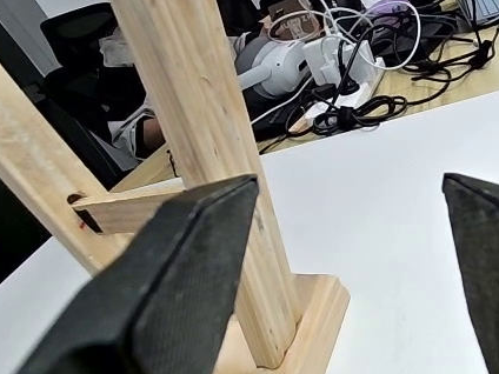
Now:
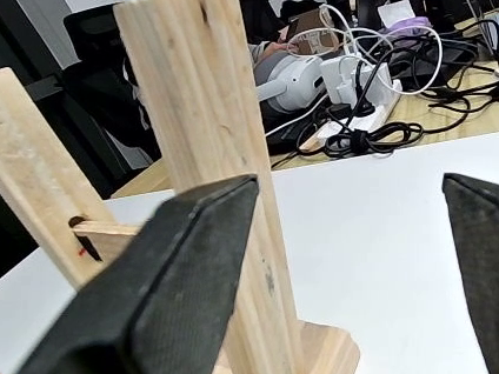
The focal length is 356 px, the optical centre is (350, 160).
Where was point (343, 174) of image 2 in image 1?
[331, 149]
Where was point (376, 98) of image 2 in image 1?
[359, 76]
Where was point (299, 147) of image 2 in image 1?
[288, 130]
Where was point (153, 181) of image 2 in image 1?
[147, 176]
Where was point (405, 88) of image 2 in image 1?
[387, 64]
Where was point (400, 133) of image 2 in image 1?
[385, 107]
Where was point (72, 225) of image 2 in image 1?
[70, 202]
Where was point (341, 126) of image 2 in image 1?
[328, 105]
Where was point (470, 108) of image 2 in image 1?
[451, 78]
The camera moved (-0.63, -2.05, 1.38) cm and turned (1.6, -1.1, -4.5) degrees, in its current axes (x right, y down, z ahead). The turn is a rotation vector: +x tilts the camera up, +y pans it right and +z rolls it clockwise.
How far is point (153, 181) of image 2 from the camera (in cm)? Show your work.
Same point in image 1: (147, 176)
Lens distortion: small
With the camera's turn undone = (147, 176) rotated by (-1.6, 1.1, 4.5) degrees = (155, 170)
Shift in y = 170 - 181 = -11 px
Pixels from centre = 170 - 160 = 10 px
Depth = (focal length * move down - pixels from centre * move ahead) / shift = (356 * (-2.05) - 10 * 1.38) / (-11) = (-729.8 - 13.8) / (-11) = -743.6 / (-11) = 67.6 cm
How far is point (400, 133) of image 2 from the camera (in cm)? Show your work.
Same point in image 1: (385, 107)
Lens distortion: small
With the camera's turn undone = (385, 107) rotated by (-1.6, 1.1, 4.5) degrees = (395, 120)
Shift in y = 120 - 133 = -13 px
Pixels from centre = 120 - 160 = -40 px
Depth = (focal length * move down - pixels from centre * move ahead) / shift = (356 * (-2.05) - (-40) * 1.38) / (-13) = (-729.8 - (-55.2)) / (-13) = -674.6 / (-13) = 51.9 cm
